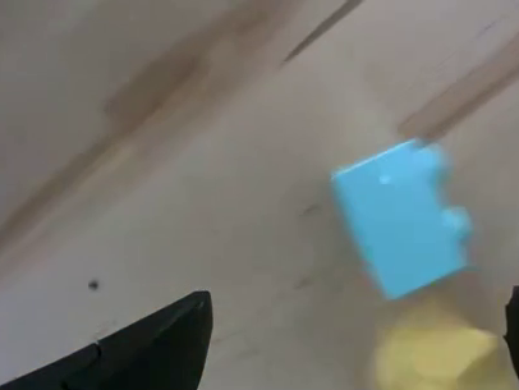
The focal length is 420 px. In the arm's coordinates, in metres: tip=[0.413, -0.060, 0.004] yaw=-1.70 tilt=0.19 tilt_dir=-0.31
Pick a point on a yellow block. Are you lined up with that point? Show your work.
Yellow block: pixel (431, 366)
Where the gripper would land: (347, 286)
Offset right in the image ≈ 0.027 m
Offset up in the image ≈ -0.027 m
Image right, in the arm's axes = (cos(yaw), sin(yaw)) = (cos(-1.70), sin(-1.70)) = (-0.129, -0.992)
Image up, in the arm's axes = (-sin(yaw), cos(yaw)) = (0.992, -0.129)
Move = offset right × image right + offset up × image up = 0.027 × (-0.129, -0.992) + (-0.027) × (0.992, -0.129) = (-0.030, -0.023) m
Goal = tip + move = (0.413, -0.060) + (-0.030, -0.023) = (0.383, -0.083) m
Distance to move = √((-0.030)² + (-0.023)²) = 0.038 m
Lined up (within 0.02 m)? 0.038 ≥ 0.02, so no
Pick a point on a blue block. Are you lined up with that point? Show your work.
Blue block: pixel (403, 218)
Where the gripper would land: (347, 286)
Offset right in the image ≈ 0.009 m
Offset up in the image ≈ 0.024 m
Image right, in the arm's axes = (cos(yaw), sin(yaw)) = (cos(-1.70), sin(-1.70)) = (-0.129, -0.992)
Image up, in the arm's axes = (-sin(yaw), cos(yaw)) = (0.992, -0.129)
Move = offset right × image right + offset up × image up = 0.009 × (-0.129, -0.992) + 0.024 × (0.992, -0.129) = (0.023, -0.012) m
Goal = tip + move = (0.413, -0.060) + (0.023, -0.012) = (0.436, -0.072) m
Distance to move = √(0.023² + (-0.012)²) = 0.026 m
Lined up (within 0.02 m)? 0.026 ≥ 0.02, so no
